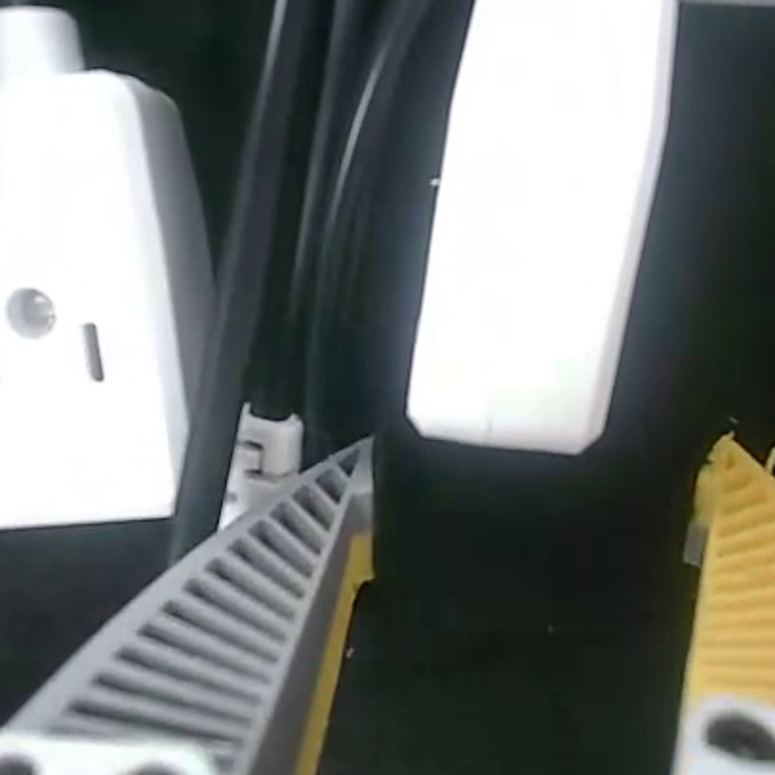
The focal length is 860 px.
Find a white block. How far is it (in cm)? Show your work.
Pixel: (536, 206)
Edges: (443, 156), (654, 191)
Apparent size = √((654 - 443)² + (191 - 156)²) = 214 px
Physical size ≈ 2.0 cm
Distance = focal length × physical size / apparent size = 860 × 2.0 / 214 = 8.0 cm
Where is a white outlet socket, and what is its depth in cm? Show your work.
Pixel: (40, 320)
Edges: (34, 524), (85, 72)
Apparent size = √((85 - 34)² + (524 - 72)²) = 455 px
Physical size ≈ 5.0 cm
Distance = focal length × physical size / apparent size = 860 × 5.0 / 455 = 9.5 cm
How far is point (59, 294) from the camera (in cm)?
9.2
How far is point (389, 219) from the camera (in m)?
0.12
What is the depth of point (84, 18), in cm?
10.3
